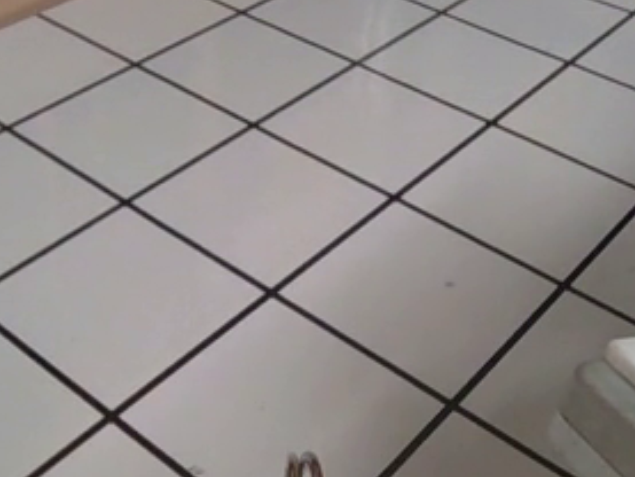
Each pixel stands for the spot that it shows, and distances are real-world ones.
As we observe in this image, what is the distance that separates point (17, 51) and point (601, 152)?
0.37m

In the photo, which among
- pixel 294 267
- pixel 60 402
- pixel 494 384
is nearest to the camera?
pixel 60 402

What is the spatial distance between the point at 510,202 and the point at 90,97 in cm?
25.3

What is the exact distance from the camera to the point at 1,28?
1.973 ft

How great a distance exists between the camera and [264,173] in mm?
497

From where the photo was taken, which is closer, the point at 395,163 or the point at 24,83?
the point at 395,163

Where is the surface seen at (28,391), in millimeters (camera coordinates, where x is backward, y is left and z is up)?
(-369, 121, -64)

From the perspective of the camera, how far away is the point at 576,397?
23.3cm

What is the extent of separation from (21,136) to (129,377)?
19.6 centimetres

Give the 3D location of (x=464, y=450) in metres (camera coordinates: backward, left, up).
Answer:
(-0.362, -0.058, -0.085)

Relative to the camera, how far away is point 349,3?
660 millimetres

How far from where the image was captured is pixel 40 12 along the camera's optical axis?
0.62 meters

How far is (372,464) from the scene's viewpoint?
35.3 cm

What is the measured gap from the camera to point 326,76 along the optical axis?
1.901 feet

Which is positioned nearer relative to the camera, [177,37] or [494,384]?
[494,384]

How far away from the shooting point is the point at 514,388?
15.34 inches

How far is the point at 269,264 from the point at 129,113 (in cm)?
15.4

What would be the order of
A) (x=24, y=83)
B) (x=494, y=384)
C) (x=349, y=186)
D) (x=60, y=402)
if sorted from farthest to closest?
(x=24, y=83) > (x=349, y=186) > (x=494, y=384) > (x=60, y=402)

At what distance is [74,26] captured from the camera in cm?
61.0

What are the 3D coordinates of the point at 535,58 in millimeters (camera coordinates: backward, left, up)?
(-614, -143, 118)

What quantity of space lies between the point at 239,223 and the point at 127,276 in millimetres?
67

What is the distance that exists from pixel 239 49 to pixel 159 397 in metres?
0.30

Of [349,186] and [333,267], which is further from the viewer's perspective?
[349,186]
